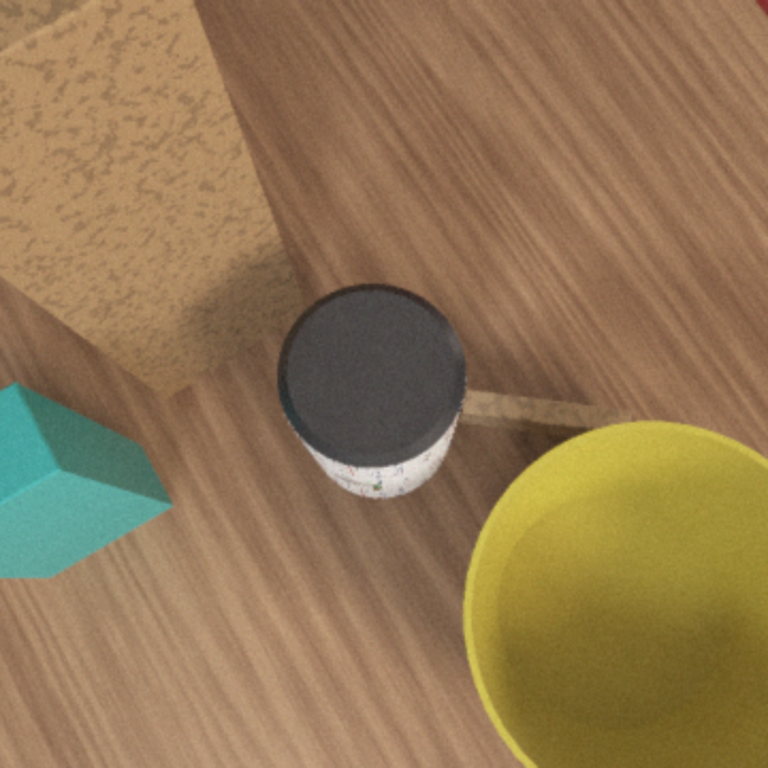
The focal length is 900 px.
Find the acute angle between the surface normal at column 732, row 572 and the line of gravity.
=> Around 70 deg.
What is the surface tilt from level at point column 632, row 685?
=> Around 0 deg.
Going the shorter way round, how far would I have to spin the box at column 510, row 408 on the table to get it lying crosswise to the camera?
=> Around 8 deg.
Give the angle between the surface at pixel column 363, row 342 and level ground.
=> Around 0 deg.
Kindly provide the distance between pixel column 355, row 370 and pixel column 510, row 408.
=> Around 11.4 cm.
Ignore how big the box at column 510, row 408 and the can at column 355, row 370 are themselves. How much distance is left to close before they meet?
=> Around 0.4 cm.
